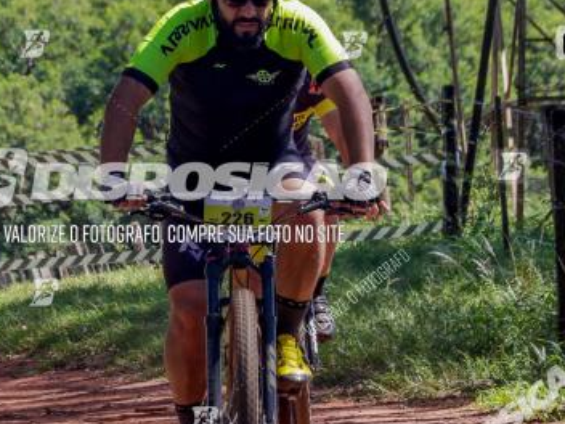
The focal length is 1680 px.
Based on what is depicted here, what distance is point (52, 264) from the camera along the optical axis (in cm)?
2369

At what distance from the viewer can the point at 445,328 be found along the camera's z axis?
1225cm

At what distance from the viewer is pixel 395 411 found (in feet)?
35.7

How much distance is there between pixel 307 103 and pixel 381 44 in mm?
46244

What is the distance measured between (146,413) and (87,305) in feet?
20.1

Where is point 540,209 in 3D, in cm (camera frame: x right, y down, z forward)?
(309, -3, 2038)

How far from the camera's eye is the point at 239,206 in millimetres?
6262

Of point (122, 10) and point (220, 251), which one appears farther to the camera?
point (122, 10)

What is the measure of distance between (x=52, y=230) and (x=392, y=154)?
465 cm

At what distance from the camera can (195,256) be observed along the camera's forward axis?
6.36 meters

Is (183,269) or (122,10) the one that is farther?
(122,10)

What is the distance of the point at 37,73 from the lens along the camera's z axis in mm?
54090

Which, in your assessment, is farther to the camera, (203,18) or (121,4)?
(121,4)

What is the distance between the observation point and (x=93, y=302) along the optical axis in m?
18.0

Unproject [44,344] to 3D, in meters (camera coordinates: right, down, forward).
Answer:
(-2.40, 1.34, 16.88)

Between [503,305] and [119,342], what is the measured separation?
15.9 feet

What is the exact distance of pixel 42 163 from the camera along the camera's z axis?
64.3ft

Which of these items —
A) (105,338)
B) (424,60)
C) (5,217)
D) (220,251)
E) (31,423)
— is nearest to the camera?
(220,251)

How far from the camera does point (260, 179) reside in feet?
21.4

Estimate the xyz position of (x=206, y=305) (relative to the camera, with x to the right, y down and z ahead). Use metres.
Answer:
(-0.29, 0.35, 6.29)

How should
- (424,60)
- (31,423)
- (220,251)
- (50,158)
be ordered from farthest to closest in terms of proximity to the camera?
1. (424,60)
2. (50,158)
3. (31,423)
4. (220,251)

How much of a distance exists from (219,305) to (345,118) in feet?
2.89

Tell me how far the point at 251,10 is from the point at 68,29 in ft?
169
